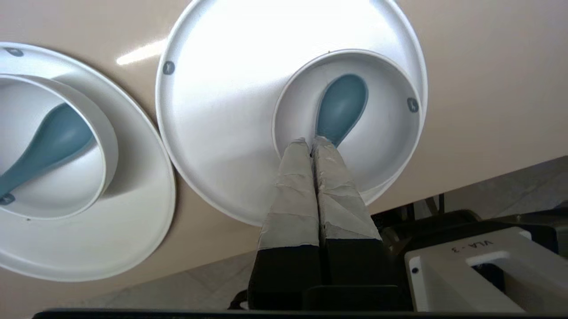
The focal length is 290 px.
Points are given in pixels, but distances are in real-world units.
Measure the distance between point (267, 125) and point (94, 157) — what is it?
0.523 ft

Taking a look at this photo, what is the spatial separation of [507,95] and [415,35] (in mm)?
126

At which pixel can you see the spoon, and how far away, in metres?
(341, 106), 0.246 metres

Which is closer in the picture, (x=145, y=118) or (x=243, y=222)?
(x=145, y=118)

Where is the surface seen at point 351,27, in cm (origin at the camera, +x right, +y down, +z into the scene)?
(5.7, -11.6, 24.7)

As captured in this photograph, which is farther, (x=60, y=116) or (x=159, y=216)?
(x=159, y=216)

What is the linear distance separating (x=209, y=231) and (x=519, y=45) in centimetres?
36.2

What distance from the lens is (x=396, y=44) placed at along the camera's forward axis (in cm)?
25.3

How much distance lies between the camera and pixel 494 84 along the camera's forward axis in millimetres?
282

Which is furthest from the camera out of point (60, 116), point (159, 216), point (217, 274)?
point (217, 274)

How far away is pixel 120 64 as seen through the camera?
0.831ft

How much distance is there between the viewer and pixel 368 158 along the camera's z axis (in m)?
0.258

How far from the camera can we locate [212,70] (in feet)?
0.834

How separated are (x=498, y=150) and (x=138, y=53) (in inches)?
14.48

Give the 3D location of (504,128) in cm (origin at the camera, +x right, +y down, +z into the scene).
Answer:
(22.8, -3.5, 29.8)

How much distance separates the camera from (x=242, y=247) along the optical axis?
1.078ft

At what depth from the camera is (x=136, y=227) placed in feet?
1.004

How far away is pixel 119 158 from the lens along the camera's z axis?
0.907 feet
